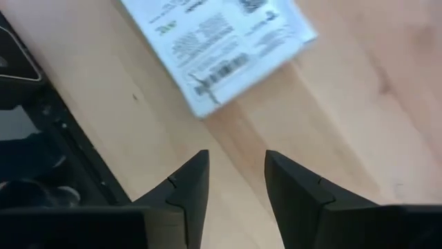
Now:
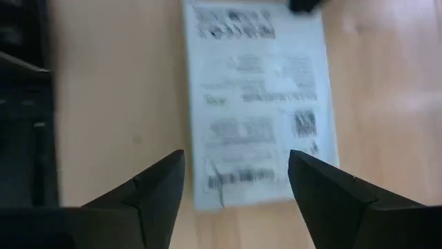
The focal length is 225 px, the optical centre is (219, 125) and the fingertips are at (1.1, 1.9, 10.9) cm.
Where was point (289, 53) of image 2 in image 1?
out of view
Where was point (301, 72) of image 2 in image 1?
out of view
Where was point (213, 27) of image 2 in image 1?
out of view
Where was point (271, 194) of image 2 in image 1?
[255, 74]
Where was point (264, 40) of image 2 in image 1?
out of view
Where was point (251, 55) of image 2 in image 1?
out of view
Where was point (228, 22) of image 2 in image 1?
out of view
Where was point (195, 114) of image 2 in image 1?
[157, 48]
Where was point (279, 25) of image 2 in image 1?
out of view
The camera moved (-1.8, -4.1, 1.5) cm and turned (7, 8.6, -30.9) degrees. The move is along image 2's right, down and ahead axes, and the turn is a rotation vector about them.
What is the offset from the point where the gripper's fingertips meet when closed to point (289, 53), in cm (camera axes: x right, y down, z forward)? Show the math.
Same point in image 1: out of view, so can't triangulate
Estimated depth ≈ 12.5 cm
Right of the camera = (x - centre x) * depth / focal length = (289 - 219) * 12.5 / 225 = 3.9 cm
Down from the camera = (y - centre y) * depth / focal length = (53 - 125) * 12.5 / 225 = -4.0 cm
From the fingertips = (right, down, depth) - fingertips = (3.9, -4.0, 12.5) - (1.1, 1.9, 10.9) = (2.8, -5.9, 1.6) cm
Between the fingers? no
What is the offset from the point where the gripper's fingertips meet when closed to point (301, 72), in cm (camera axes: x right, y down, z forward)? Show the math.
Same point in image 1: out of view, so can't triangulate
Estimated depth ≈ 12.5 cm
Right of the camera = (x - centre x) * depth / focal length = (301 - 219) * 12.5 / 225 = 4.6 cm
Down from the camera = (y - centre y) * depth / focal length = (72 - 125) * 12.5 / 225 = -2.9 cm
From the fingertips = (right, down, depth) - fingertips = (4.6, -2.9, 12.5) - (1.1, 1.9, 10.9) = (3.5, -4.8, 1.6) cm
Between the fingers? no
